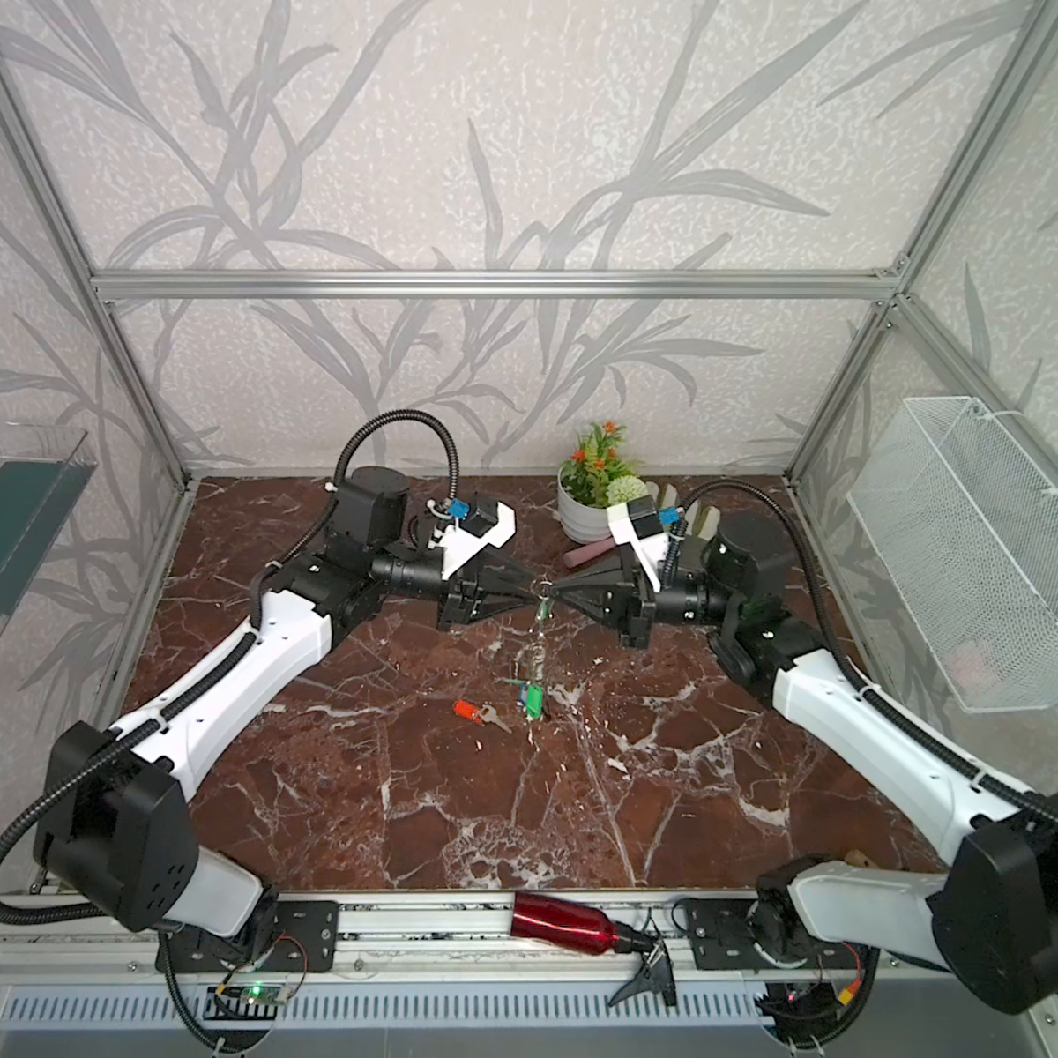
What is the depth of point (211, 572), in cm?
109.5
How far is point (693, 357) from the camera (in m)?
1.108
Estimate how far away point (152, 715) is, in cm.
45.4
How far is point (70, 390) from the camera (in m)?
0.958
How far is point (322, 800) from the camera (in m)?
0.856
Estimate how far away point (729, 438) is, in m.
1.240
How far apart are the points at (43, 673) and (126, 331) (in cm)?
53.4
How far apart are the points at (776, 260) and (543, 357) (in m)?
0.374
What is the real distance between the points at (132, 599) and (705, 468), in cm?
108.7
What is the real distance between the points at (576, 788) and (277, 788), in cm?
40.0
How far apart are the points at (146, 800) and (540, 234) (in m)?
0.862
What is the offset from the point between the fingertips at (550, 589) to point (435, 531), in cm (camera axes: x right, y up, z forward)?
-12.0, 6.2, -6.6
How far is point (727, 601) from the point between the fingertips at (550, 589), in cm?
17.6
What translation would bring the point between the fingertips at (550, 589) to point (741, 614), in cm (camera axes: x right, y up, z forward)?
17.1, -1.8, -7.4
